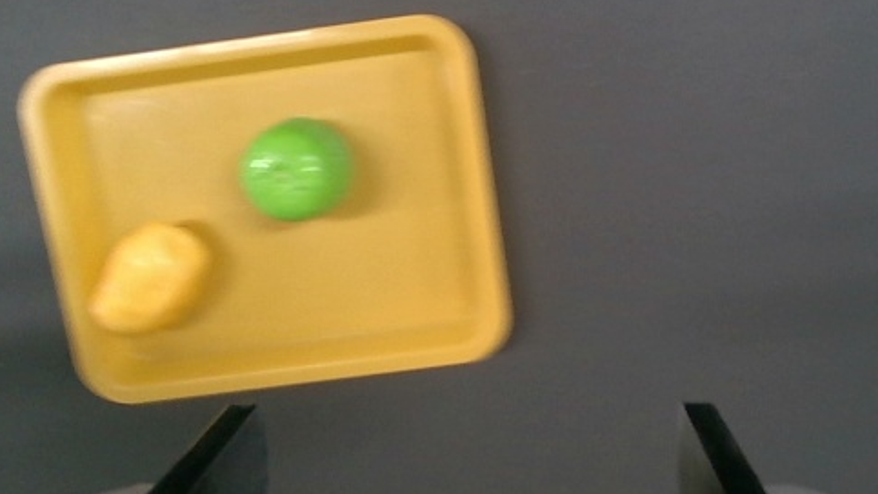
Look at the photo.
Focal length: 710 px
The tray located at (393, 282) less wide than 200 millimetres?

No.

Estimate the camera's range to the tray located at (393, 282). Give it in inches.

Approximately 21.8 inches.

